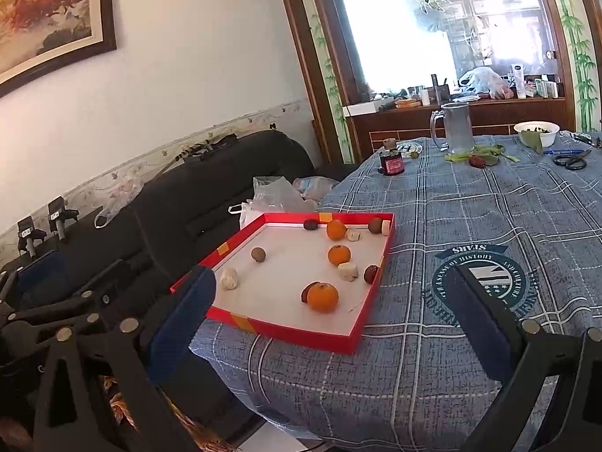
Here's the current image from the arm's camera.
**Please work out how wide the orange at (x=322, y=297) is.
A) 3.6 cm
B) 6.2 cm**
A)

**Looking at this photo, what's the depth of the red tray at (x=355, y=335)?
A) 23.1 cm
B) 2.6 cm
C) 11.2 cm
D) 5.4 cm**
A)

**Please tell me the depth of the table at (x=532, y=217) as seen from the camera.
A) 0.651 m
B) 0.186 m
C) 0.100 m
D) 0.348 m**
D)

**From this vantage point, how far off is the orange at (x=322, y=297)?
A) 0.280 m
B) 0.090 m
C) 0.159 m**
A)

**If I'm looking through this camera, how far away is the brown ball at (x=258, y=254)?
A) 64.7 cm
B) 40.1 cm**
B)

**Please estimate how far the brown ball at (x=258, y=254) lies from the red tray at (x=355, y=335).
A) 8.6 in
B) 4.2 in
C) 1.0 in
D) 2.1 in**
A)

